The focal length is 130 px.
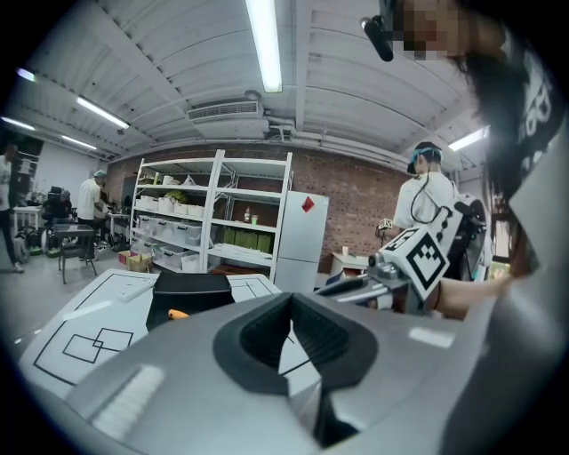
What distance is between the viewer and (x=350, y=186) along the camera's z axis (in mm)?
2215

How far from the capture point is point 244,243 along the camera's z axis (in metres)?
1.874

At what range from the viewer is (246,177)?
226.8cm

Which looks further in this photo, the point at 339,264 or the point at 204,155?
the point at 204,155

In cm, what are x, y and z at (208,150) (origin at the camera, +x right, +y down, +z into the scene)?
(-164.1, -159.4, 234.2)

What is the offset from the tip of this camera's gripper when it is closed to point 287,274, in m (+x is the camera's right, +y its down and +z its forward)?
(-0.004, 0.551, 1.547)

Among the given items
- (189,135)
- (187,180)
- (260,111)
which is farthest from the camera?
(189,135)

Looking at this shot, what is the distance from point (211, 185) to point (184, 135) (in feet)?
7.904

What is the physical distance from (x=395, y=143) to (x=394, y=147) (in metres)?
0.130

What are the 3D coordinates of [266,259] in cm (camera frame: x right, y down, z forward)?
(-26.4, 41.6, 164.8)

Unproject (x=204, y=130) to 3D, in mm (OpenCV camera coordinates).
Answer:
(-1494, -1760, 1897)

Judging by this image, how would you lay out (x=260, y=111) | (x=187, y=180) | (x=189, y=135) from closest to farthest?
(x=260, y=111) → (x=187, y=180) → (x=189, y=135)

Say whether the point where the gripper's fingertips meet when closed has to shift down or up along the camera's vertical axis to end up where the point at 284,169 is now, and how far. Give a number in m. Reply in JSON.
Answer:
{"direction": "up", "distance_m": 0.845}

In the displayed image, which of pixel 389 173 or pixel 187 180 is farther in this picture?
pixel 389 173

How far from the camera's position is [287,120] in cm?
179.2

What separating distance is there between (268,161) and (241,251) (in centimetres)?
123.0

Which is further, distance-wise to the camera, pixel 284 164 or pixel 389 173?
pixel 389 173

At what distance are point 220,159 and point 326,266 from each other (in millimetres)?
2365

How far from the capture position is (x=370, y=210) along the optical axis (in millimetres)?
2201

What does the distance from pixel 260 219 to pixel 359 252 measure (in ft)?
6.014

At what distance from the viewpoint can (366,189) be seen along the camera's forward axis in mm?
2202

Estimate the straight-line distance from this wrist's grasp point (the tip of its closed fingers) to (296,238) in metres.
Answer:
1.539

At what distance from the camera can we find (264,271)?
1.971m

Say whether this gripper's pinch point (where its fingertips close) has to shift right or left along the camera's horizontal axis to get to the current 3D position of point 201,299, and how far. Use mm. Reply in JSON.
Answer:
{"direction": "left", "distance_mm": 276}

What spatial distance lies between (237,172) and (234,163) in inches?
16.69

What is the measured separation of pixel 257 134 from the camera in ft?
6.675

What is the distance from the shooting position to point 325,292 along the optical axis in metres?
0.193
